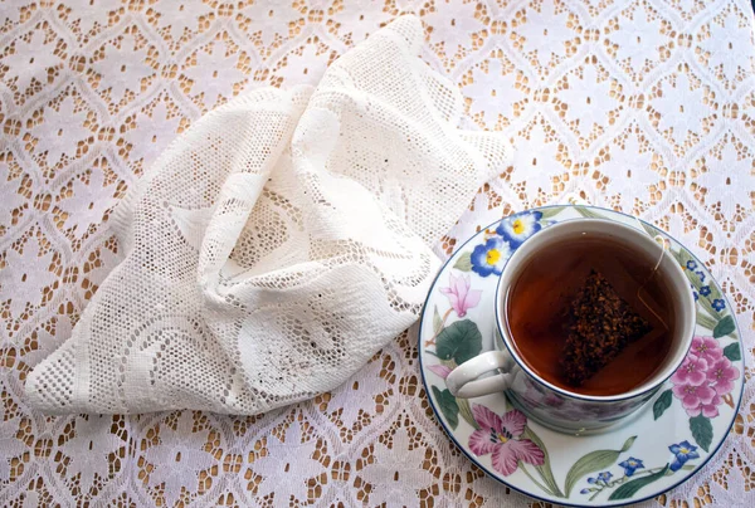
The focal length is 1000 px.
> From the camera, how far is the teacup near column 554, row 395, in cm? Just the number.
42.4
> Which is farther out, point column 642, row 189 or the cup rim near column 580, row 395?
point column 642, row 189
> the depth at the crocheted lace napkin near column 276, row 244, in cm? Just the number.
51.5
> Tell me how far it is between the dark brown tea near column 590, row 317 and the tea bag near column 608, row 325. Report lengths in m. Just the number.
0.008
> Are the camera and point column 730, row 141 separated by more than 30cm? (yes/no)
yes
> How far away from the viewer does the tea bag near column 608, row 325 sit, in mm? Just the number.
439
